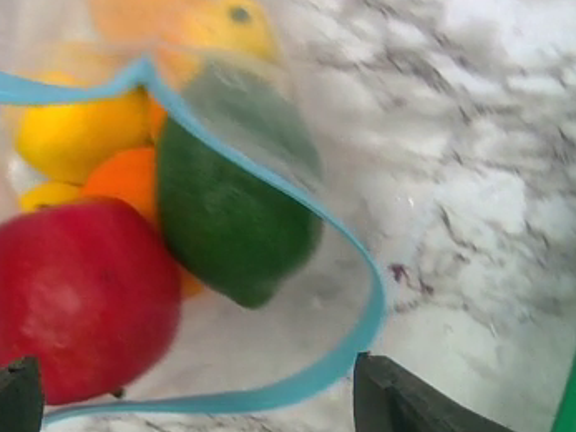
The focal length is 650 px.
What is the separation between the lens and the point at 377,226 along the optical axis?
34.4 centimetres

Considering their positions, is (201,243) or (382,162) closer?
(201,243)

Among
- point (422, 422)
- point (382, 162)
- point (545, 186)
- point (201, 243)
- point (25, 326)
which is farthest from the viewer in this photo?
point (382, 162)

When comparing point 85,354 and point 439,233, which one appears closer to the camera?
point 85,354

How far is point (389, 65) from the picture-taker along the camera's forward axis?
350mm

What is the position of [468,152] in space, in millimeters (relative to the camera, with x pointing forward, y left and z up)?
(336, -89, 31)

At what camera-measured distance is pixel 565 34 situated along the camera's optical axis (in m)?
0.33

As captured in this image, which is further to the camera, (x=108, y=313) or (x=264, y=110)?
(x=264, y=110)

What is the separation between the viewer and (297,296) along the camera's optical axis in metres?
0.35

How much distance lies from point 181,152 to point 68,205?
43 mm

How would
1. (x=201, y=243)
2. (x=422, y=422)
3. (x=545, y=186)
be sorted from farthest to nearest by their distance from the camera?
(x=545, y=186) > (x=201, y=243) > (x=422, y=422)

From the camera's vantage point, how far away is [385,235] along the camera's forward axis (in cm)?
34.3

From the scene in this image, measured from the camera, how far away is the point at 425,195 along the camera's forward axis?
0.34 metres

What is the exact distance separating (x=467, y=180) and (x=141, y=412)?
0.22 metres

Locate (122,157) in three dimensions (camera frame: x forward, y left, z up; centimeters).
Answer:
(28.6, 7.3, 2.6)

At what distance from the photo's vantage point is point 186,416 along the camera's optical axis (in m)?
0.36

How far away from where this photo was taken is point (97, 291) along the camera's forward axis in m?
0.20

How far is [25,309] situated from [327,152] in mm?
200

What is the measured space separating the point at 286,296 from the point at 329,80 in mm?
117

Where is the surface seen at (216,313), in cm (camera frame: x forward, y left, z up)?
(36.4, 4.0, -5.5)

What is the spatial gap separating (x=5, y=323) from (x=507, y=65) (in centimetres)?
26.1

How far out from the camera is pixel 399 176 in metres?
0.34

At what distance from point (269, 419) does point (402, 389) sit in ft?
0.82
